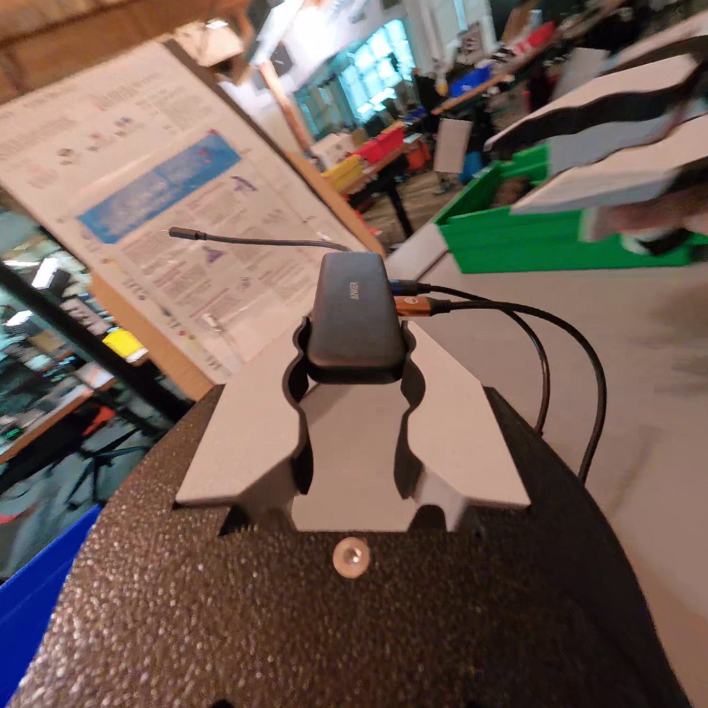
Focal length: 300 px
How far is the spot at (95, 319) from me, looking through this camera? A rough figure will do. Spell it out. two hundred eight centimetres
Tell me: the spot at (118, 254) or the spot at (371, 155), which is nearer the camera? the spot at (118, 254)
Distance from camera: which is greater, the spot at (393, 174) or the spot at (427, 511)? the spot at (393, 174)
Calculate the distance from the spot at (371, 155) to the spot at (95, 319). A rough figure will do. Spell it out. two hundred twenty-two centimetres
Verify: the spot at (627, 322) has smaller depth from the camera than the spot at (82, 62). yes
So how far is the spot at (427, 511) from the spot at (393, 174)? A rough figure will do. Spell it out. two hundred thirty-seven centimetres
